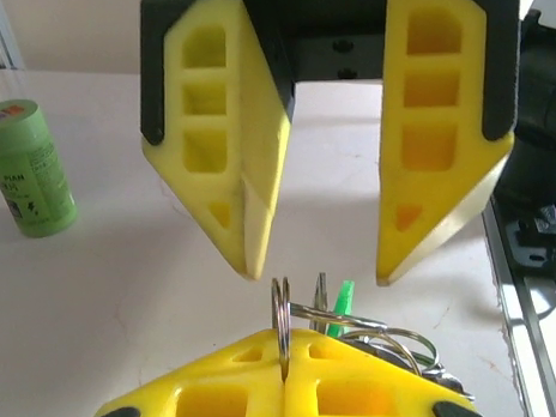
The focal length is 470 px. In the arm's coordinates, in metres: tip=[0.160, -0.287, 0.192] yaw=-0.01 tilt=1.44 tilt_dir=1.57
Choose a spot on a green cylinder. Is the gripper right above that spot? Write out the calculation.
Green cylinder: pixel (10, 130)
Where the gripper would land: below the image
Gap right in the image ≈ -0.206 m
Gap up in the image ≈ 0.248 m
Image right, in the arm's axes = (cos(yaw), sin(yaw)) = (cos(-0.01), sin(-0.01)) = (1.000, -0.010)
Image up, in the arm's axes = (-sin(yaw), cos(yaw)) = (0.010, 1.000)
Move = gap right · image right + gap up · image up = -0.206 · (1.000, -0.010) + 0.248 · (0.010, 1.000) = (-0.204, 0.250) m
Goal = tip + move = (0.160, -0.287) + (-0.204, 0.250) = (-0.044, -0.037) m
Length of the move = √((-0.204)² + 0.250²) = 0.323 m
Lined up (within 0.02 m)? 0.323 ≥ 0.02, so no
